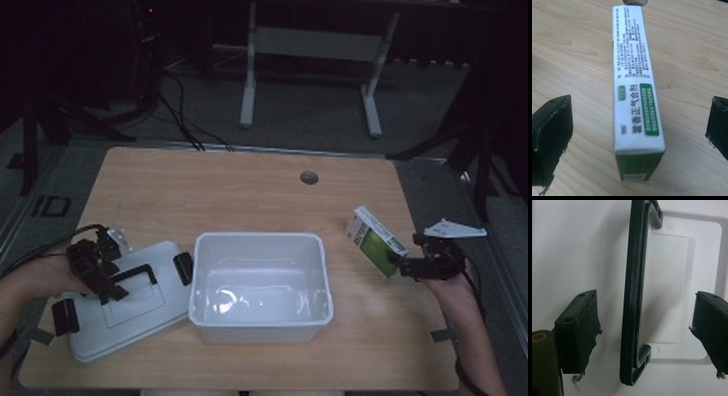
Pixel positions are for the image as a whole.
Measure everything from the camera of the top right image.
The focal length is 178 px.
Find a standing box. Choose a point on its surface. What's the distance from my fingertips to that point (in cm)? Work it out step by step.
Where the fingertips would meet: pixel (636, 108), depth ≈ 11.2 cm
Standing box: pixel (635, 78), depth ≈ 11.9 cm
Ahead = object depth - fingertip depth = 11.9 - 11.2 = 0.7 cm
Right of the fingertips ≈ 0.0 cm
Down from the fingertips ≈ -2.0 cm
Total distance = √(ahead² + right² + down²) = √(0.7² + 0.0² + (-2.0)²) = 2.1 cm
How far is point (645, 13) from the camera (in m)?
0.32
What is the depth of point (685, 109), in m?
0.21
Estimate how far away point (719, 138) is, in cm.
8.7
